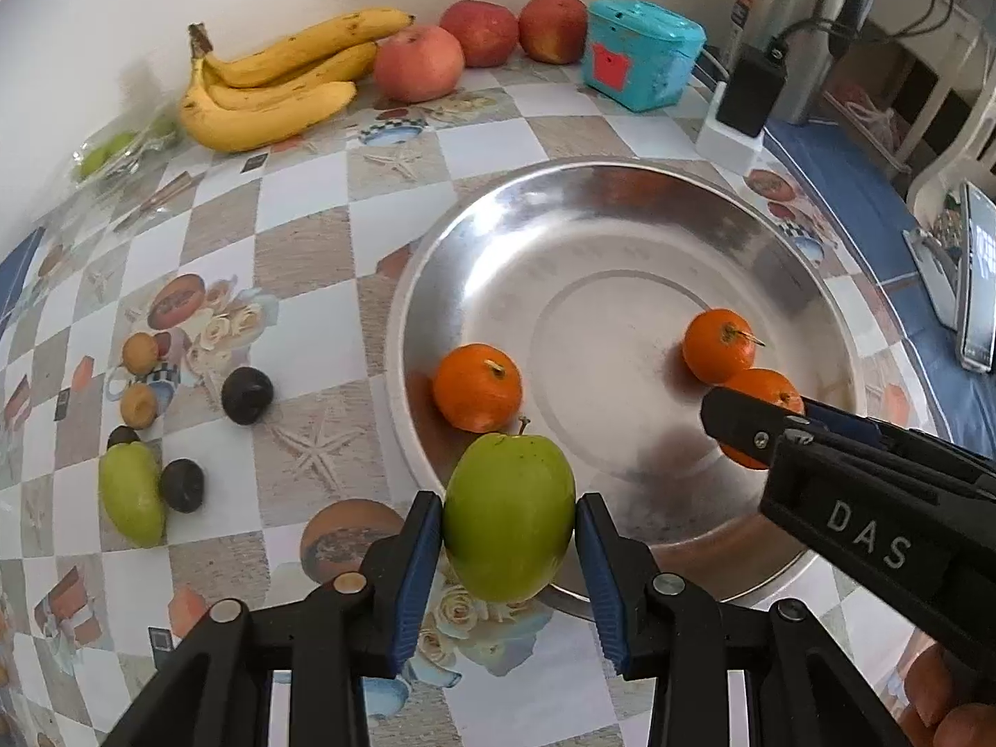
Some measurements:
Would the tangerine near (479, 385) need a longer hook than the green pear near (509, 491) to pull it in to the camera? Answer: Yes.
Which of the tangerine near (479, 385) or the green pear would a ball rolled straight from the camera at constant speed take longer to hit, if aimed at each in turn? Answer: The tangerine.
